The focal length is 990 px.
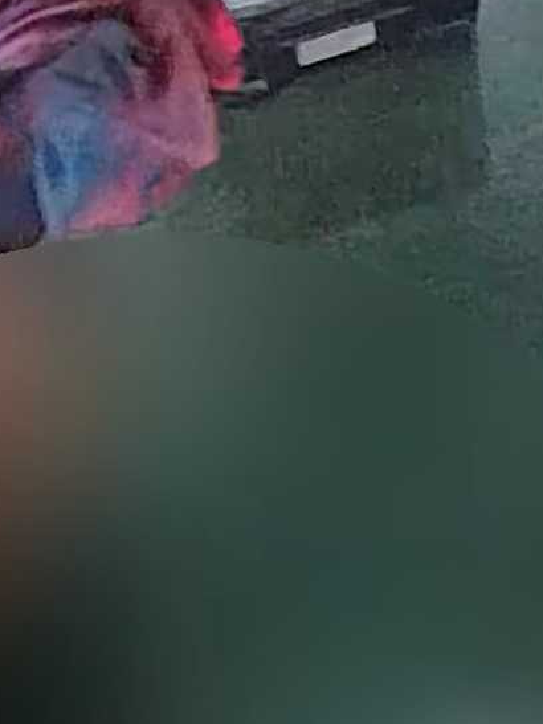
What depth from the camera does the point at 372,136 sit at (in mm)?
787

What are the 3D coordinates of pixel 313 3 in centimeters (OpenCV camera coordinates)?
(3.0, -26.7, 71.6)

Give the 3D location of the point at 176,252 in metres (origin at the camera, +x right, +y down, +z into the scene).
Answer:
(-0.075, -0.090, 0.800)

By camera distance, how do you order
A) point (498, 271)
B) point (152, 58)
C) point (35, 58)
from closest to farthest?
point (35, 58), point (152, 58), point (498, 271)

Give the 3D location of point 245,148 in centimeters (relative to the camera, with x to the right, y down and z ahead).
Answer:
(-2.1, -17.4, 80.0)

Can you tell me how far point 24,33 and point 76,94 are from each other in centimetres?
3.1

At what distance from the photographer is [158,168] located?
1.551ft

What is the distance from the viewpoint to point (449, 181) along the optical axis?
30.24 inches

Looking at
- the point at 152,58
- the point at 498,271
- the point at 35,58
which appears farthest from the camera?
the point at 498,271

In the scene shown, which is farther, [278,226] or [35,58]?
[278,226]

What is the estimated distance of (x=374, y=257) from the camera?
780 mm

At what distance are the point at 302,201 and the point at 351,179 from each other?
0.044 m

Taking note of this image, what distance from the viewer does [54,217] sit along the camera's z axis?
430mm

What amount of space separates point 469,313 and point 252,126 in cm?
23.2

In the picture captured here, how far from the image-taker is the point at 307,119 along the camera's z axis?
2.602ft

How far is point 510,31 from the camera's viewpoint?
82.3cm

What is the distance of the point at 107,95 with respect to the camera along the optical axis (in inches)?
17.07

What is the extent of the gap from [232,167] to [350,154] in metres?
0.096

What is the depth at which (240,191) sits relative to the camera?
2.616ft

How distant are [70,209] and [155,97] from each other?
6.9 cm

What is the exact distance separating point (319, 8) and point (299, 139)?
0.111 meters
